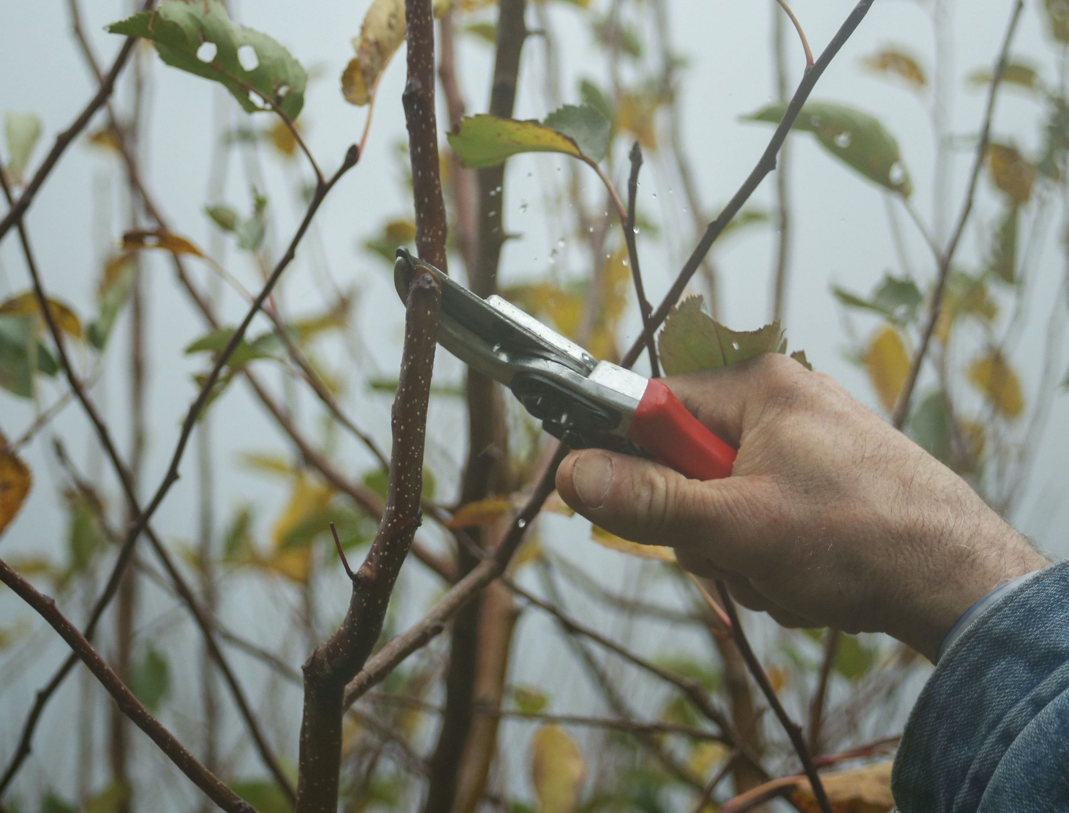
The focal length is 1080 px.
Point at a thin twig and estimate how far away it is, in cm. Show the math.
Position in the image: (634, 257)
Edge pixels: (632, 146), (653, 377)
Apparent size = √((653 − 632)² + (377 − 146)²) = 232 px
Actual size ≈ 8.3 cm
Depth = focal length × actual size / apparent size = 1080 × 8.3 / 232 = 38.6 cm
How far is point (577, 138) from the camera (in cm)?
41.3
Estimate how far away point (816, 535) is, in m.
0.39
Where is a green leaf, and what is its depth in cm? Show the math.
Position in the image: (849, 140)
Edge pixels: (772, 104), (909, 174)
Apparent size = √((909 − 772)² + (174 − 104)²) = 154 px
Actual size ≈ 6.5 cm
Depth = focal length × actual size / apparent size = 1080 × 6.5 / 154 = 45.6 cm
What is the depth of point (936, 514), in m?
0.40
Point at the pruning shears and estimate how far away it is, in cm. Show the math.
Position in the image: (570, 380)
Edge pixels: (394, 277), (730, 473)
Apparent size = √((730 − 394)² + (473 − 277)²) = 389 px
Actual size ≈ 14.1 cm
Depth = focal length × actual size / apparent size = 1080 × 14.1 / 389 = 39.1 cm
